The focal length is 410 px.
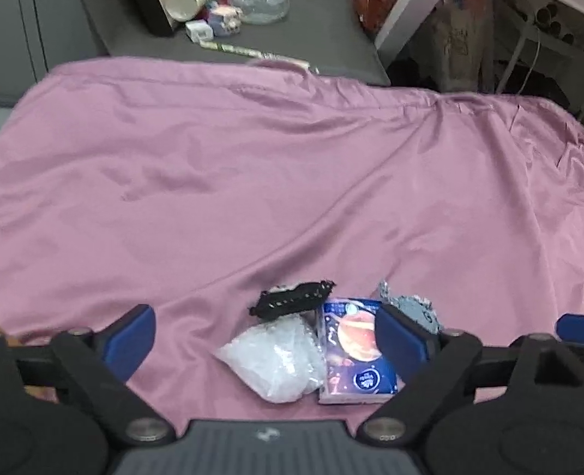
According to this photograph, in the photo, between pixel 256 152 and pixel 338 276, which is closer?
pixel 338 276

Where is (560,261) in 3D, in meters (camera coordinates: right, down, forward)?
(0.296, 0.031, 0.376)

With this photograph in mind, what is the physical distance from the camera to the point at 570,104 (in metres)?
0.885

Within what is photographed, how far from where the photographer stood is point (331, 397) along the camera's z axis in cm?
25.1

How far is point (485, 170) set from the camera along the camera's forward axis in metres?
0.424

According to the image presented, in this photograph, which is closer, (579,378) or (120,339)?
(579,378)

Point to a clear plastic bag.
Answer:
[276,360]

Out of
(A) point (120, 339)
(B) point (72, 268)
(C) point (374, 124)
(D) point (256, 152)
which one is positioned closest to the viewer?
(A) point (120, 339)

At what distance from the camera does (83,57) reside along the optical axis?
1.004 metres

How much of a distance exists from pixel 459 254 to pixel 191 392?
0.857 feet

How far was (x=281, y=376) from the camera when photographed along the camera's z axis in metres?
0.248

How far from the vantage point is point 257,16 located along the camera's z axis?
0.679 metres

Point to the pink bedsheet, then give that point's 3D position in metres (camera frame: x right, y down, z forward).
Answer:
(271, 189), at (-0.019, -0.045, 0.375)

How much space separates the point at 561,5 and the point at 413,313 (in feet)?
2.913

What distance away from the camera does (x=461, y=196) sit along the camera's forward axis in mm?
401

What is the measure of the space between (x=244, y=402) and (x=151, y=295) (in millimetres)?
109

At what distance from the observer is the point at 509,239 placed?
366mm

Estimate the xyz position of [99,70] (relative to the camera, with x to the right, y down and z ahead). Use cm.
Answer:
(-24.7, -21.4, 45.1)

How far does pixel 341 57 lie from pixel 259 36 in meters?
0.148
